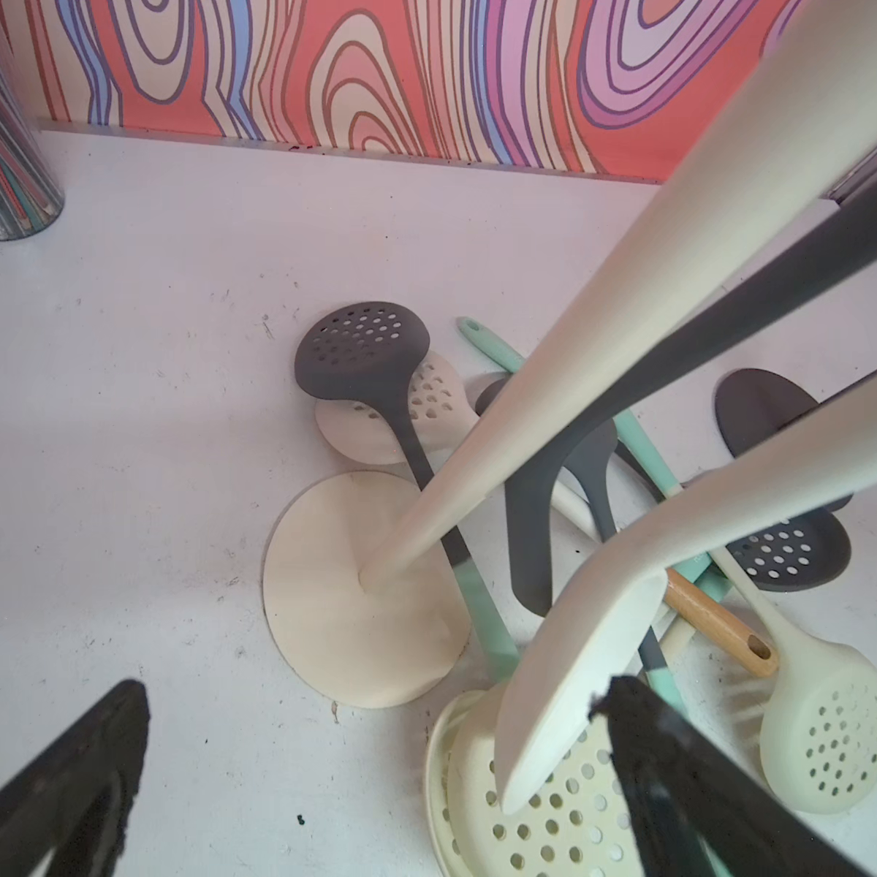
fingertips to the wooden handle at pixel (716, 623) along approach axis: 6 in
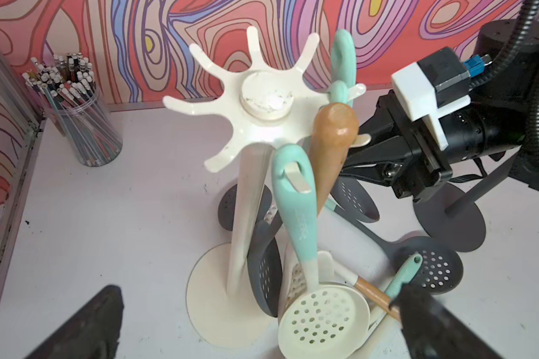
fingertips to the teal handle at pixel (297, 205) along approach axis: 2 in
